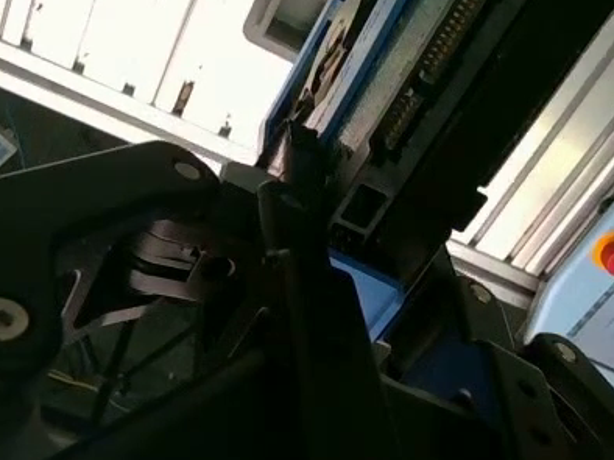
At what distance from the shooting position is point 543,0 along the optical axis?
0.10m

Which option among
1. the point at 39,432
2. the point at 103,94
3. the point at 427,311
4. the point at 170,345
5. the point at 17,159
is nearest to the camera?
the point at 39,432

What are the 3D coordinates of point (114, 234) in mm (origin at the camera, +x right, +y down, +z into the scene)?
(-29, 1, 94)

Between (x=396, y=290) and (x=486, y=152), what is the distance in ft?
0.10

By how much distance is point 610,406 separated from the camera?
10.6 centimetres

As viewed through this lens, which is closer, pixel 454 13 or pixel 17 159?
pixel 454 13

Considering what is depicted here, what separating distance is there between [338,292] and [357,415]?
25 mm

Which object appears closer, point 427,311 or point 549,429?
point 549,429

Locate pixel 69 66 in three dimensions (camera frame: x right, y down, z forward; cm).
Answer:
(-18.0, -12.4, 46.9)

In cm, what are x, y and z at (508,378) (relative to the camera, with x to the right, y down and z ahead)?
(3.1, 2.3, 9.6)

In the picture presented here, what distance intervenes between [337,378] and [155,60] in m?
0.43

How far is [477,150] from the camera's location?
112mm

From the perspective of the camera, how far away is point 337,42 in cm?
17.5

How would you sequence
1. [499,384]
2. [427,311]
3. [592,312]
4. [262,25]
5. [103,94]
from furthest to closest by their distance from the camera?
[592,312] > [103,94] > [262,25] > [427,311] > [499,384]

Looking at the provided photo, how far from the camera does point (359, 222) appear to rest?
121 mm

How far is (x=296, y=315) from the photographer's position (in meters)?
0.09

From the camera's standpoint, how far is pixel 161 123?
0.49m

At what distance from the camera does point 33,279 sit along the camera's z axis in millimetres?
74

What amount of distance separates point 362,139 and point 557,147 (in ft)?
1.43

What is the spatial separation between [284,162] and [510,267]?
1.544 feet

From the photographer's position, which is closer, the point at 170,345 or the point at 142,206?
the point at 142,206

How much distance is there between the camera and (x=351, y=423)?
72 millimetres

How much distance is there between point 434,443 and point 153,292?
0.05 m
